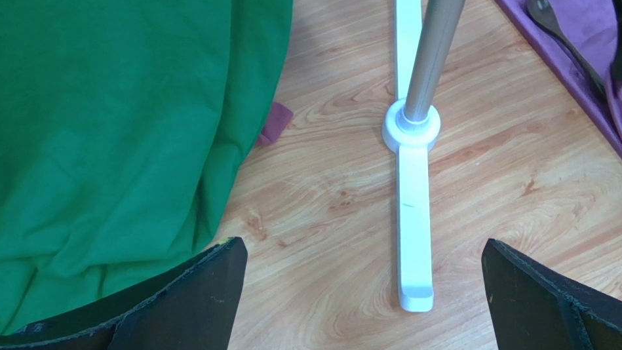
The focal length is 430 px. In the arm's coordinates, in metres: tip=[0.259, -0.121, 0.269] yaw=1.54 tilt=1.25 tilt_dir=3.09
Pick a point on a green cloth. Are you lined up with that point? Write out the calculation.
Green cloth: pixel (113, 55)
Spot straight below the gripper: (351, 319)
Offset right in the picture ~ -0.161 m
Offset up in the picture ~ 0.147 m
Picture right, in the arm's axes = (cos(yaw), sin(yaw)) = (cos(1.54), sin(1.54)) = (0.031, 1.000)
Picture up, in the arm's axes = (-sin(yaw), cos(yaw)) = (-1.000, 0.031)
Move = offset right * picture right + offset up * picture up = -0.161 * (0.031, 1.000) + 0.147 * (-1.000, 0.031) = (-0.152, -0.156) m
New position = tip + move = (0.259, -0.121) + (-0.152, -0.156) = (0.107, -0.277) m
Distance to move = sqrt((-0.152)**2 + (-0.156)**2) = 0.218 m
Lined up (within 0.02 m)? 0.218 >= 0.02, so no
